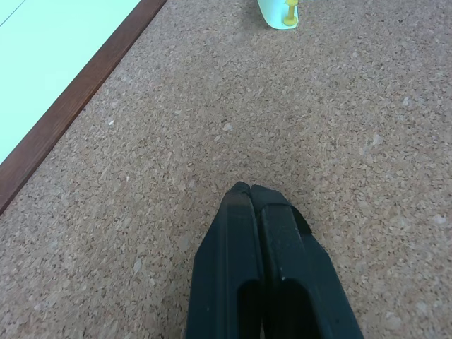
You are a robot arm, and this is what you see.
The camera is 10 centimeters above the tabletop.
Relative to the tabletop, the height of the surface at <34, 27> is 0 centimeters.
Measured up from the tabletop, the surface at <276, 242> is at 3 centimeters.
